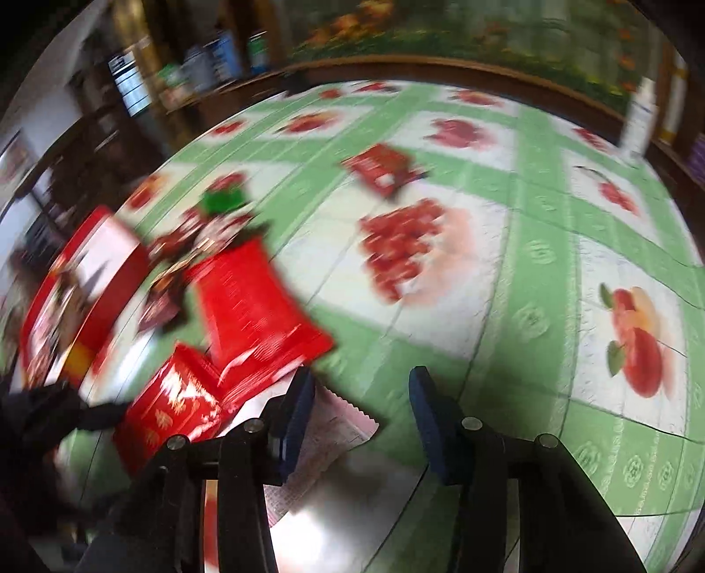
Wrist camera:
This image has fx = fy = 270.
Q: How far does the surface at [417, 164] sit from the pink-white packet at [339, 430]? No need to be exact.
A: 0.22 m.
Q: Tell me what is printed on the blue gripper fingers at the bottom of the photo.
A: The gripper fingers look black or dark rather than bright blue, and no printing is visible on them.
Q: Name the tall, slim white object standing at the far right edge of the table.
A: a white bottle
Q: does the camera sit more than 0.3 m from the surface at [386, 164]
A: No.
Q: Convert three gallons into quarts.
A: Three gallons is 12 quarts.
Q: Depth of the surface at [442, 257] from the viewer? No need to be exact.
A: 0.16 m.
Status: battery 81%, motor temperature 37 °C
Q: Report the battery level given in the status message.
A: The battery level is 81%.
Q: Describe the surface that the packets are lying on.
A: a table with a checked, fruit-print tablecloth
